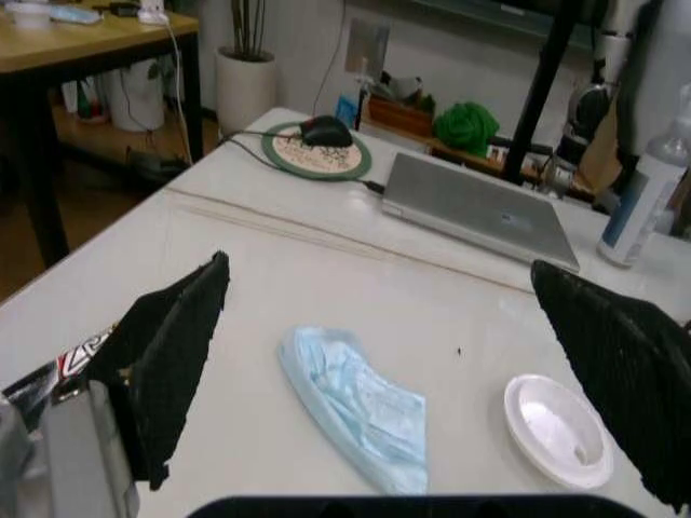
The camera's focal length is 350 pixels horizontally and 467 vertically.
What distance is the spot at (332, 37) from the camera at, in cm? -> 234.6 cm
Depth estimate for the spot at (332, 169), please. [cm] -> 64.3 cm
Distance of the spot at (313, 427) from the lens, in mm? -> 306 mm
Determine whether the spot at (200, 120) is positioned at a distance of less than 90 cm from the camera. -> no
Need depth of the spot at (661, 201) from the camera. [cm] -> 52.8 cm
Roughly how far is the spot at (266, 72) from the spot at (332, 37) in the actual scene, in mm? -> 499 mm
